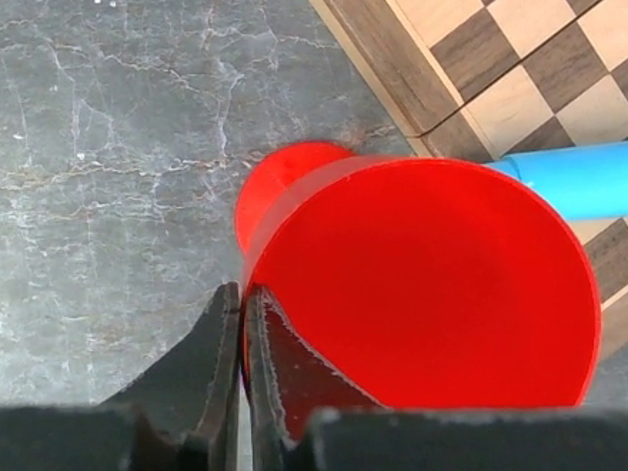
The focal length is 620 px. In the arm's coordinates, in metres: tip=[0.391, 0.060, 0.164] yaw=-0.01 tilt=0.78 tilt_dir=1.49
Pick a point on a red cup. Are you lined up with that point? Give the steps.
Red cup: at (418, 261)
Going straight down, the gripper lands at: (227, 224)
Error right in the image ≈ 0.044 m
Error up in the image ≈ 0.006 m (measured parallel to the ground, though from here the point appears below the landing spot)
Image right, in the arm's axes = (cos(yaw), sin(yaw)) = (cos(-0.01), sin(-0.01)) = (1.000, -0.010)
Image up, in the arm's axes = (-sin(yaw), cos(yaw)) = (0.010, 1.000)
Move = error right × image right + error up × image up = 0.044 × (1.000, -0.010) + 0.006 × (0.010, 1.000) = (0.044, 0.006) m
Goal = tip + move = (0.391, 0.060) + (0.044, 0.006) = (0.435, 0.066) m
Length of the move = √(0.044² + 0.006²) = 0.044 m
Lined up (within 0.02 m)? 0.044 ≥ 0.02, so no
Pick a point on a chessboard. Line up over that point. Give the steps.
Chessboard: at (535, 36)
Going straight down, the gripper lands at: (227, 224)
Error right in the image ≈ 0.136 m
Error up in the image ≈ 0.085 m
Image right, in the arm's axes = (cos(yaw), sin(yaw)) = (cos(-0.01), sin(-0.01)) = (1.000, -0.010)
Image up, in the arm's axes = (-sin(yaw), cos(yaw)) = (0.010, 1.000)
Move = error right × image right + error up × image up = 0.136 × (1.000, -0.010) + 0.085 × (0.010, 1.000) = (0.137, 0.084) m
Goal = tip + move = (0.391, 0.060) + (0.137, 0.084) = (0.528, 0.144) m
Length of the move = √(0.137² + 0.084²) = 0.161 m
Already lined up (within 0.02 m)? 0.161 ≥ 0.02, so no
